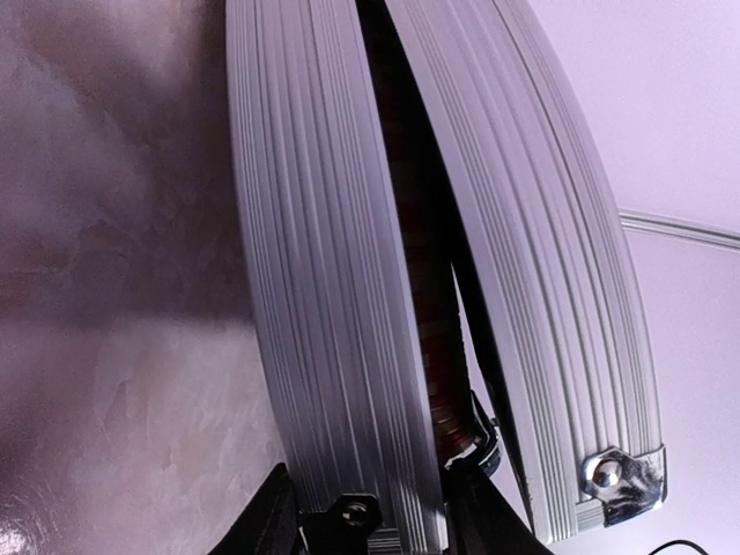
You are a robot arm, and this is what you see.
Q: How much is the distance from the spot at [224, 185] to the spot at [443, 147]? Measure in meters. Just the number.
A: 0.092
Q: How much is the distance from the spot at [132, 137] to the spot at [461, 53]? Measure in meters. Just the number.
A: 0.080
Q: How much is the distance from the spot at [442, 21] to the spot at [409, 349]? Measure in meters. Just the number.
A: 0.064
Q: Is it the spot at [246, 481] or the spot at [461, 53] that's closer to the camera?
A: spot at [461, 53]
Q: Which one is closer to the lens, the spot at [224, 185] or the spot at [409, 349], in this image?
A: spot at [409, 349]
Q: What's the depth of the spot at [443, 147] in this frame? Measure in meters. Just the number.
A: 0.071
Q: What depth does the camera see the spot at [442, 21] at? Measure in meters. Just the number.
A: 0.070
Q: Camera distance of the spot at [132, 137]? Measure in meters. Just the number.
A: 0.087
